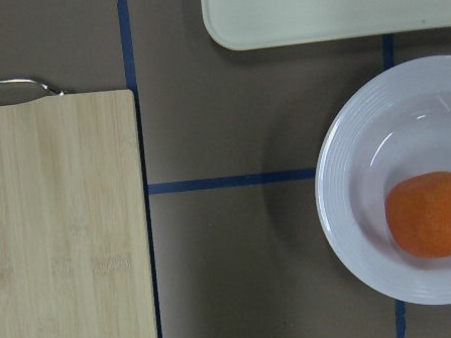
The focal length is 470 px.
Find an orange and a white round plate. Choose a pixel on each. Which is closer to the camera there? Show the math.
Orange: at (433, 211), depth ≈ 38.6 cm
White round plate: at (424, 117), depth ≈ 42.9 cm
Comparison: 38.6 < 42.9
Closer: orange
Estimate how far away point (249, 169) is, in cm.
45.1
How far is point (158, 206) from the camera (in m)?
0.456
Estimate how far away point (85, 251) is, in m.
0.452
